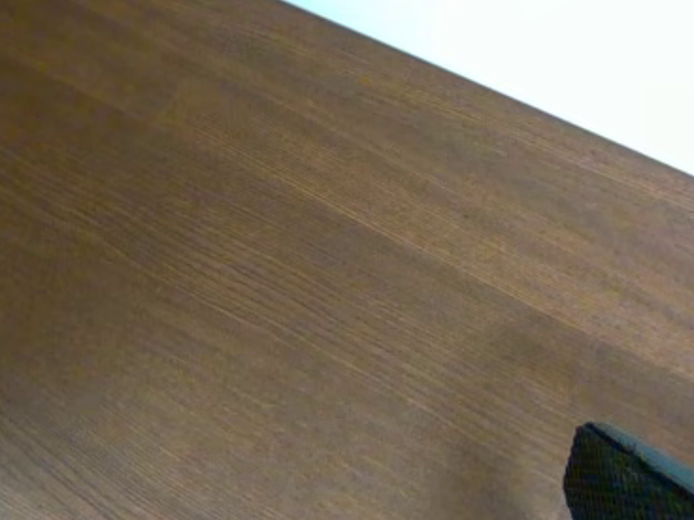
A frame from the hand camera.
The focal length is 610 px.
the point at (x=606, y=441)/the point at (x=378, y=362) farther from lens	The point at (x=378, y=362).
the point at (x=576, y=55) depth value	46.8 cm.
front-most of the point at (x=504, y=70), the point at (x=51, y=375)	The point at (x=51, y=375).
the point at (x=436, y=345) observed depth	45.1 cm.
the point at (x=606, y=441) distance from the point at (x=504, y=70)	45.0 cm.
